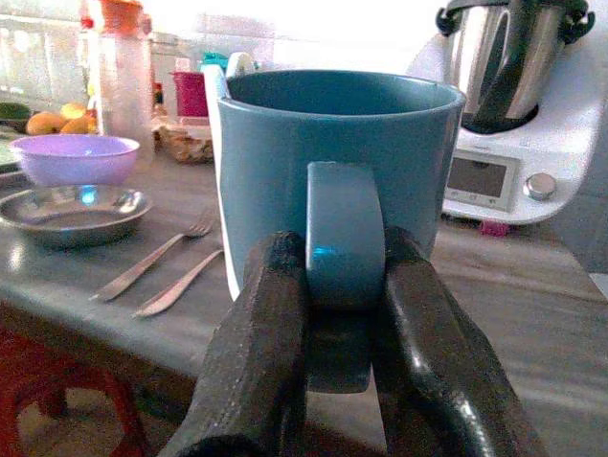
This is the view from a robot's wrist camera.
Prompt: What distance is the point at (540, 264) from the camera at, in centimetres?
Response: roughly 45.5 cm

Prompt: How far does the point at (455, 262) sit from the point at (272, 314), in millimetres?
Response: roughly 395 mm

